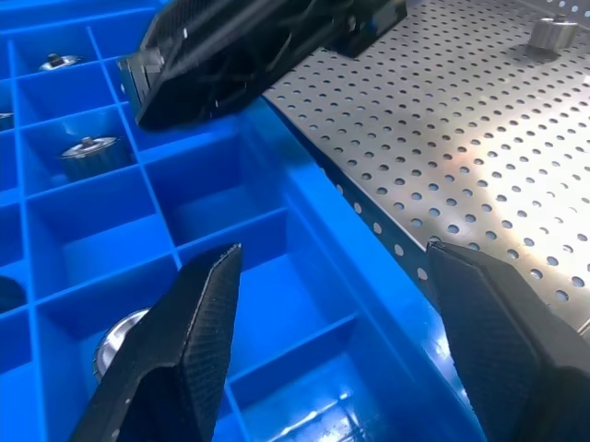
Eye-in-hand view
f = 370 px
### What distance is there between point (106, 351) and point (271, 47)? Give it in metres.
Around 0.116 m, point to point.

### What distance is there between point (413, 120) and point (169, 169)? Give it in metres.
Around 0.204 m, point to point.

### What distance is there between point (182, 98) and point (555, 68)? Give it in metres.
Around 0.403 m, point to point.

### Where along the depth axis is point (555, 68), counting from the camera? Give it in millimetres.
356 mm, roughly.

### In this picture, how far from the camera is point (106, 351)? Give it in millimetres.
127 mm.

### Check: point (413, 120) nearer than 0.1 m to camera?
no

